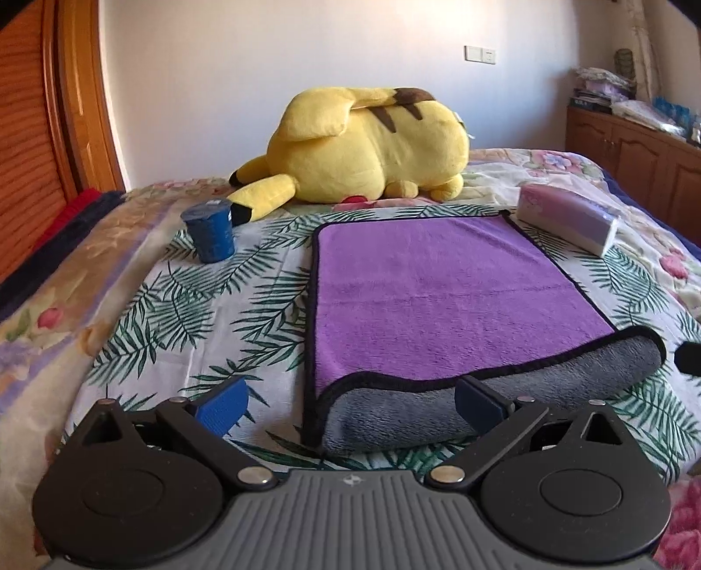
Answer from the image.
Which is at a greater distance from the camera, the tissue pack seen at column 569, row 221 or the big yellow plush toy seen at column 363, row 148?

The big yellow plush toy is further.

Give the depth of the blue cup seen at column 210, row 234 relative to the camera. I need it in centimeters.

Somewhere near 35.8 cm.

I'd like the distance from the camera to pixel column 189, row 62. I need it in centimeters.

Close to 109.9 cm.

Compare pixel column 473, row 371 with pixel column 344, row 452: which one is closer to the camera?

Pretty sure it's pixel column 344, row 452.

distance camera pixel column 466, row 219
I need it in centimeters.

Somewhere near 44.2 cm.

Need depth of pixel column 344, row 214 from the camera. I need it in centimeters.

47.6 cm or so.

